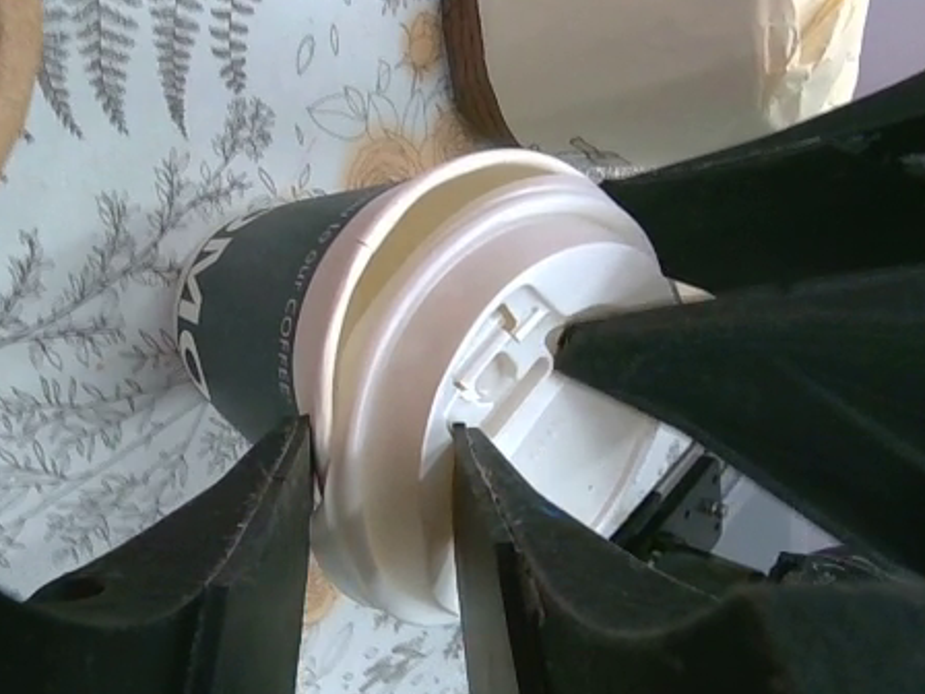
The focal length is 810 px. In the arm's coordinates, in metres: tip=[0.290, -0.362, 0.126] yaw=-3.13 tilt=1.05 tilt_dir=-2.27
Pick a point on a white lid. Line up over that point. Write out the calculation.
White lid: pixel (451, 348)
Where the gripper would land: (231, 403)
Error right in the image ≈ -0.001 m
Error up in the image ≈ 0.019 m
Image right, in the arm's axes = (cos(yaw), sin(yaw)) = (cos(-3.13), sin(-3.13)) = (-1.000, -0.012)
Image up, in the arm's axes = (-sin(yaw), cos(yaw)) = (0.012, -1.000)
Move = error right · image right + error up · image up = -0.001 · (-1.000, -0.012) + 0.019 · (0.012, -1.000) = (0.001, -0.019) m
New position = tip + move = (0.290, -0.362) + (0.001, -0.019) = (0.291, -0.381) m
Distance to move = √(0.001² + (-0.019)²) = 0.019 m
Lined up before moving (within 0.02 m)? 0.019 < 0.02, so yes
